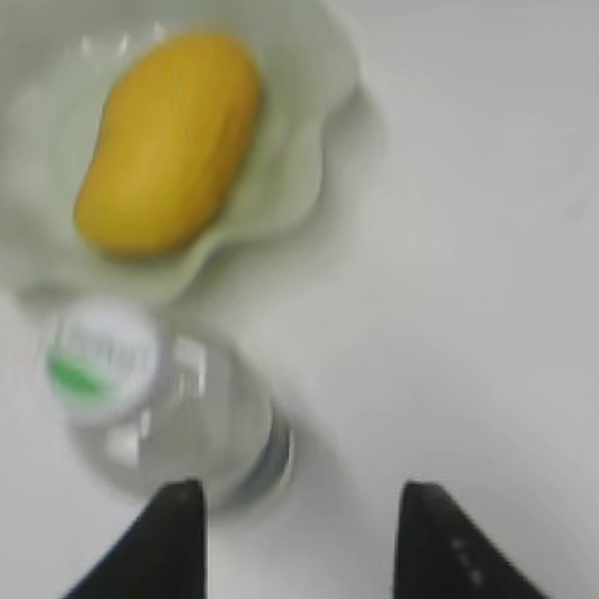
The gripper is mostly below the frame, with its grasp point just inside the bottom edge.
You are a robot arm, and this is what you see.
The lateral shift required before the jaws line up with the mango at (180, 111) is 0.05 m left.
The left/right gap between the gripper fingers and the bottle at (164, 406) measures 0.03 m left.
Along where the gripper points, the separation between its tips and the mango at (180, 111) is 0.27 m.
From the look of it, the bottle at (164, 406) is 0.22 m from the camera.
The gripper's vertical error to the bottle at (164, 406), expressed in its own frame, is 0.03 m down.
